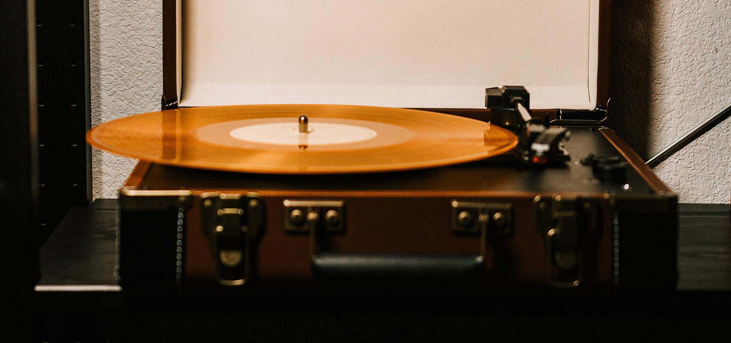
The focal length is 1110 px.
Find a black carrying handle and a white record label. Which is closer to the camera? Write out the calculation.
Black carrying handle: pixel (397, 268), depth ~ 64.9 cm
White record label: pixel (297, 138), depth ~ 76.9 cm
Compare the depths: 64.9 < 76.9
Closer to the camera: black carrying handle
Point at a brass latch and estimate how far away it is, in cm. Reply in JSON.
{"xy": [232, 233], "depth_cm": 65.8}
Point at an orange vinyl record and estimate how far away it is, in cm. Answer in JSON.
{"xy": [300, 140], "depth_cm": 76.2}
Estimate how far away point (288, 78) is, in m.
0.94
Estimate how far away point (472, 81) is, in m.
0.94
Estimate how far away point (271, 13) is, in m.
0.94
